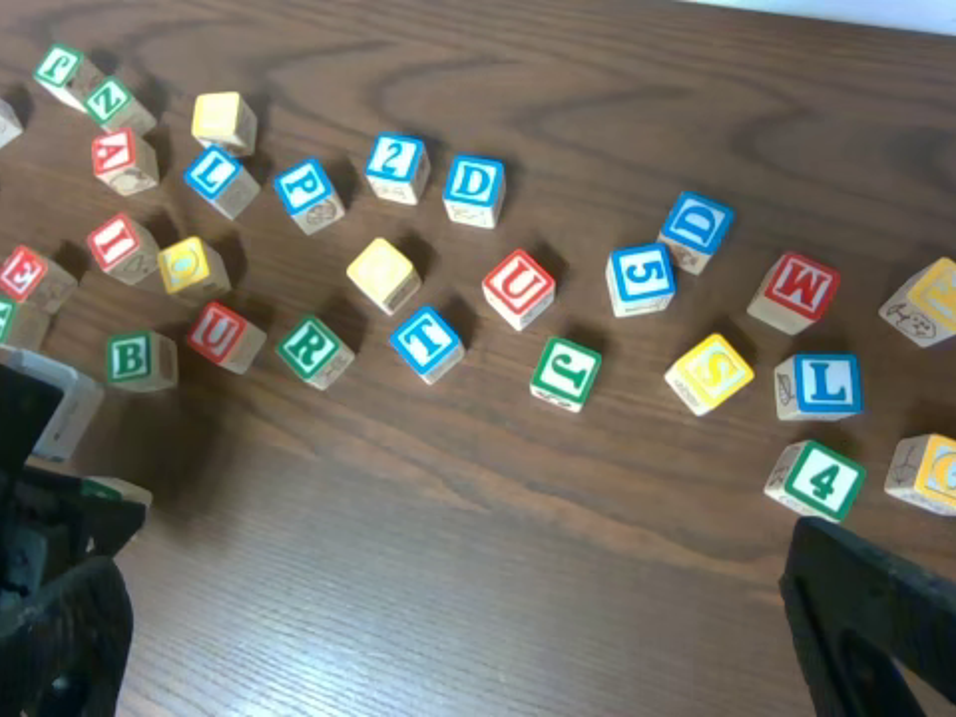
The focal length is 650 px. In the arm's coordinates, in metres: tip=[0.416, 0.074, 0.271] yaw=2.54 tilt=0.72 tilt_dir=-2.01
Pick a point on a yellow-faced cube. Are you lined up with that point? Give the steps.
Yellow-faced cube: pixel (710, 371)
Spot straight below the gripper: (509, 556)
Offset right in the image: about 0.107 m
Offset up in the image: about 0.093 m
Image right, in the arm's axes = (cos(yaw), sin(yaw)) = (cos(2.54), sin(2.54)) = (-0.824, 0.566)
Image up, in the arm's axes = (-sin(yaw), cos(yaw)) = (-0.566, -0.824)
Move = offset right * image right + offset up * image up = 0.107 * (-0.824, 0.566) + 0.093 * (-0.566, -0.824) = (-0.141, -0.016) m
New position = tip + move = (0.416, 0.074) + (-0.141, -0.016) = (0.275, 0.058) m
Distance to move = sqrt((-0.141)^2 + (-0.016)^2) = 0.142 m
Lined up (within 0.02 m)? 0.142 >= 0.02, so no
